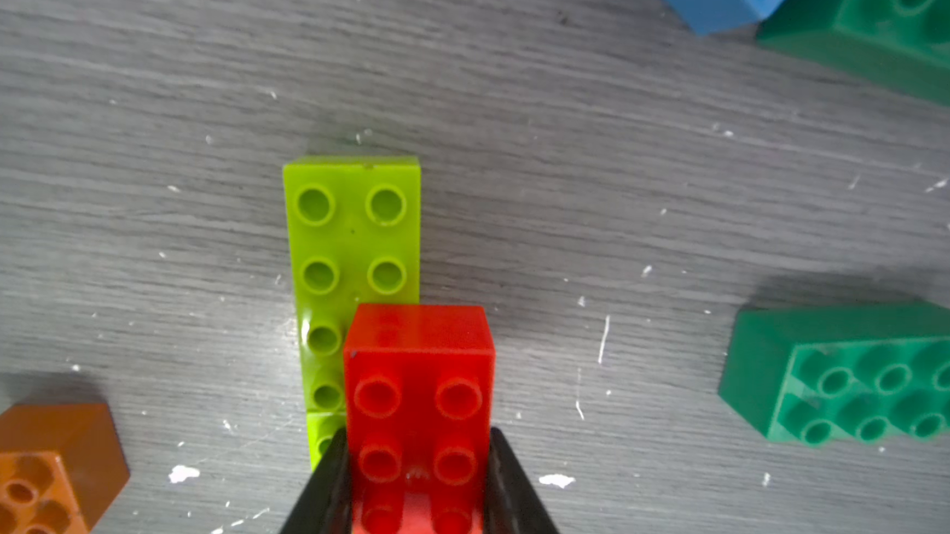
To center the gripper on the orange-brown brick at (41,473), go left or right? Left
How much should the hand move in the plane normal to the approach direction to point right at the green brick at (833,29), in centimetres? 8.7 centimetres to the right / 9.0 centimetres up
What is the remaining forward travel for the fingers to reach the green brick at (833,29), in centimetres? 2.6 centimetres
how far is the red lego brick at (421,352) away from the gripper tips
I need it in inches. 1.3 inches
